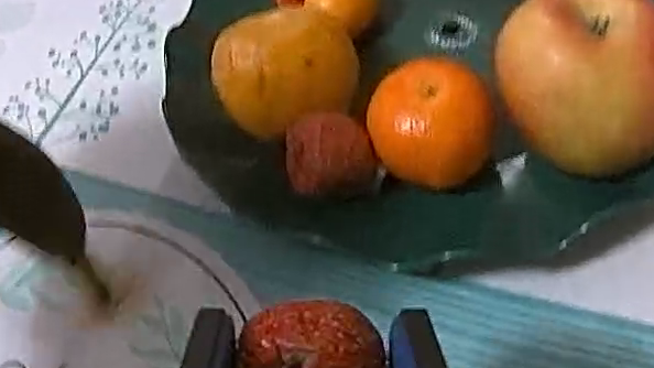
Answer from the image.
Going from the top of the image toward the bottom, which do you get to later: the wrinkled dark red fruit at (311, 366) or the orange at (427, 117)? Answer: the wrinkled dark red fruit
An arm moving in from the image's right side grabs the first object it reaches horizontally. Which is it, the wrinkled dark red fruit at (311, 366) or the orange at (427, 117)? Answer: the orange
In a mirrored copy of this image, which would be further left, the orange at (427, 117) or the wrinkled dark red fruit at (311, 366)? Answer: the orange
